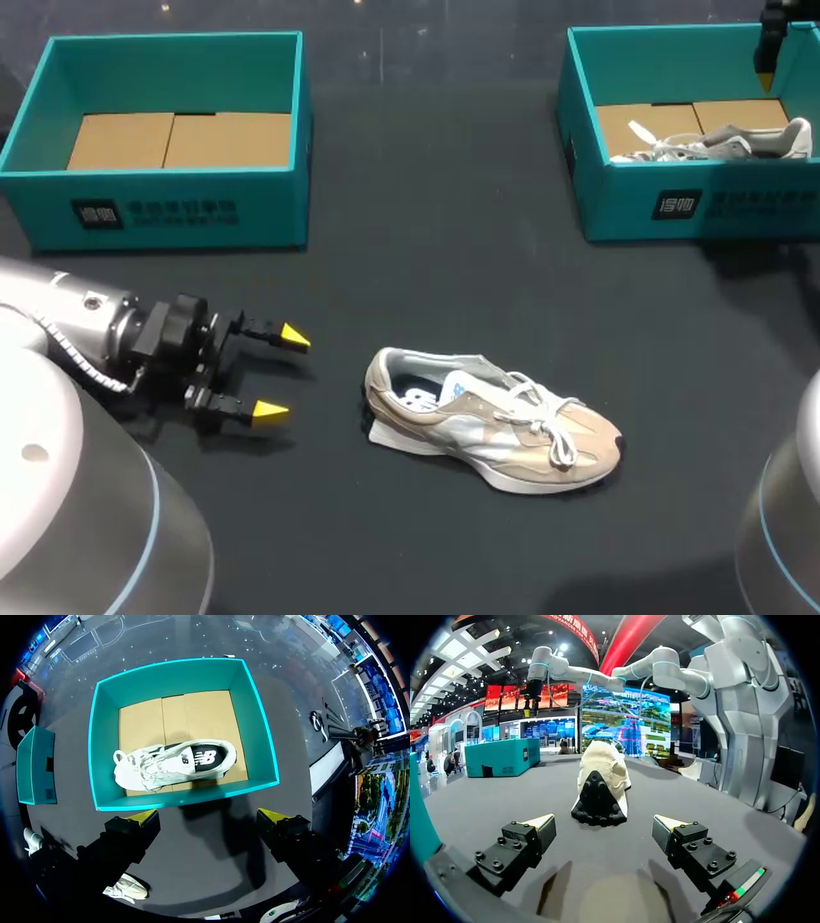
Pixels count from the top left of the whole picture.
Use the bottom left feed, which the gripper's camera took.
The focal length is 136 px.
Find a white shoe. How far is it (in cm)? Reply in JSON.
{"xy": [172, 763], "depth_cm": 26.1}
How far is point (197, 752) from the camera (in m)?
0.307
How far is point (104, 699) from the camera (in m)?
0.248
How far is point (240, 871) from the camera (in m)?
0.342
